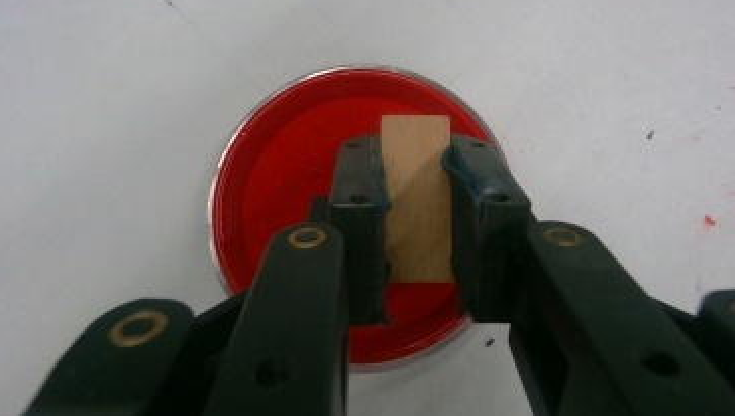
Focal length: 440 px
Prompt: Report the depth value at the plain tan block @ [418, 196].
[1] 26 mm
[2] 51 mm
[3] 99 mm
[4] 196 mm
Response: 3

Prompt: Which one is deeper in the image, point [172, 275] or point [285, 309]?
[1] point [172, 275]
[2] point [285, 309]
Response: 1

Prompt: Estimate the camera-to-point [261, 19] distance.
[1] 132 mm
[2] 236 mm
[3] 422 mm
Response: 1

